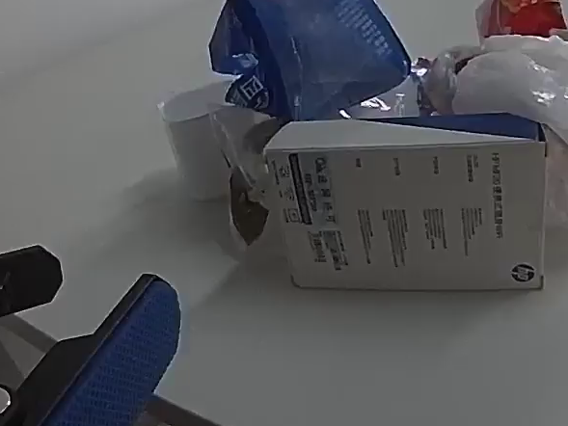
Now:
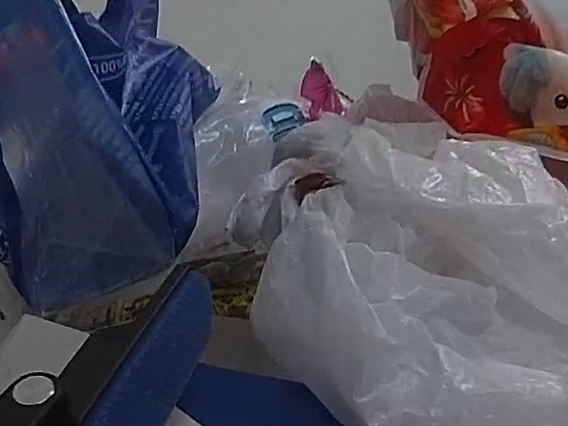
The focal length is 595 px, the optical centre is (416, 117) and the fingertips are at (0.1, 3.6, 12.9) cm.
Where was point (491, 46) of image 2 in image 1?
[543, 26]
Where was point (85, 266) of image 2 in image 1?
[337, 91]
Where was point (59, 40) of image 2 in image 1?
out of view
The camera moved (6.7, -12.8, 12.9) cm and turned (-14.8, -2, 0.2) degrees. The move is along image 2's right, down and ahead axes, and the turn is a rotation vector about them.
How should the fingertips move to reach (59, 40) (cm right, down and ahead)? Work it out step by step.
In image 1: out of view, so can't triangulate
Estimated depth ≈ 13.5 cm
Right of the camera ≈ -9.4 cm
Down from the camera ≈ -2.0 cm
From the fingertips = (right, down, depth) − fingertips = (-9.4, -2.0, 13.5) − (0.1, 3.6, 12.9) = (-9.5, -5.6, 0.6) cm
Would closing now pinch that exact spot? no
